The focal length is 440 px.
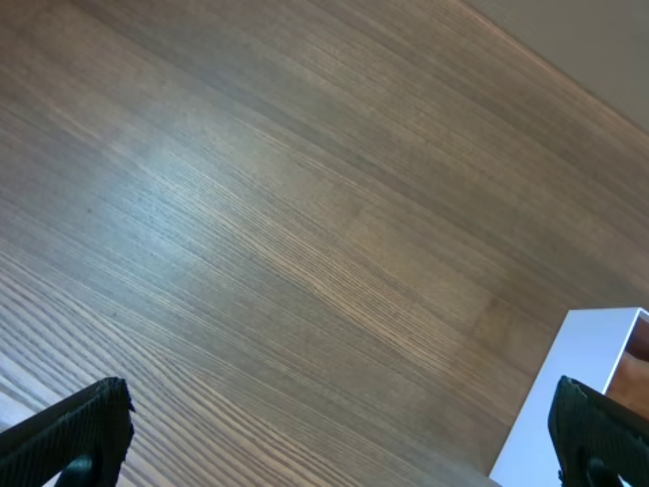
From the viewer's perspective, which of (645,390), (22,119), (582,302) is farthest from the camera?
(582,302)

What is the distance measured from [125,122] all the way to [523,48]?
45.4cm

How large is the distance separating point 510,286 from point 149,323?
0.357 metres

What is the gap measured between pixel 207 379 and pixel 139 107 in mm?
268

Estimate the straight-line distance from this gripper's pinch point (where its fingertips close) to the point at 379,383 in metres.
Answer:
0.339

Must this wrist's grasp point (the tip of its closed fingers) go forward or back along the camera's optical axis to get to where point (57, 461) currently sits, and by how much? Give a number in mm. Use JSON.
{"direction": "back", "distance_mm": 21}

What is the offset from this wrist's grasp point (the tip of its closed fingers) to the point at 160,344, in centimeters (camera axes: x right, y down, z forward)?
(-14.9, 5.6, 30.1)

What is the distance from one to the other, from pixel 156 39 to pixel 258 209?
0.204 metres

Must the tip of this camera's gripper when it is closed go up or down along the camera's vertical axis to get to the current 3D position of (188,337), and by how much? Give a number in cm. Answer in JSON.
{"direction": "down", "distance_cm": 5.1}

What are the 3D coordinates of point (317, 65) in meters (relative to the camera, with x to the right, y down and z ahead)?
(-0.007, -0.190, 0.470)

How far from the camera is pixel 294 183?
0.441m

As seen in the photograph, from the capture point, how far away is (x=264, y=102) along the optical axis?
0.454 metres

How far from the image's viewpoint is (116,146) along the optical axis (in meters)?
0.424

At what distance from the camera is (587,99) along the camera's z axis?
20.14 inches

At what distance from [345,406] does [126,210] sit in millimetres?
273

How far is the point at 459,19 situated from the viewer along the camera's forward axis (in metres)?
0.507

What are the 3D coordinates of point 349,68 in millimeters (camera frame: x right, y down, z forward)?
(28, -190, 475)

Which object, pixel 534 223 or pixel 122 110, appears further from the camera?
pixel 534 223

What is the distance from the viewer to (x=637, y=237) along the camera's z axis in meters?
0.485

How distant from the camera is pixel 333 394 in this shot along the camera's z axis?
1.338 feet

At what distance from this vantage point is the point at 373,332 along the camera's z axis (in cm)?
42.4

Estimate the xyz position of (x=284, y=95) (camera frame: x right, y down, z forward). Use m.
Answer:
(-0.041, -0.154, 0.458)

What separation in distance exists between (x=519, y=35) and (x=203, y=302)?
470 millimetres

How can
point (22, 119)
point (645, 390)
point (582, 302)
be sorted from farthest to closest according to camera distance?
1. point (582, 302)
2. point (22, 119)
3. point (645, 390)

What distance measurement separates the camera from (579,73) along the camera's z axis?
1.683 ft

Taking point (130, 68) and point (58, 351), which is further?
point (130, 68)

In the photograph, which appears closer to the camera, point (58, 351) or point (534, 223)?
point (58, 351)
